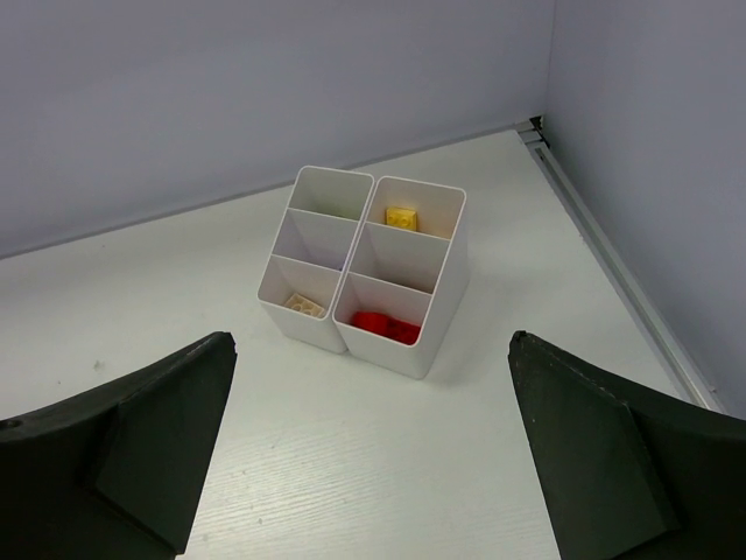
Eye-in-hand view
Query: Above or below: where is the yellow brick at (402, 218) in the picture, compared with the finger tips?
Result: In the picture, the yellow brick at (402, 218) is above the finger tips.
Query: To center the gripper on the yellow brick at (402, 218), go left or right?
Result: I'm going with right.
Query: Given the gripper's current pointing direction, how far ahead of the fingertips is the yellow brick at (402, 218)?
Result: Roughly 283 millimeters.
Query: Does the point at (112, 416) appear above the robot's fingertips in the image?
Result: No.
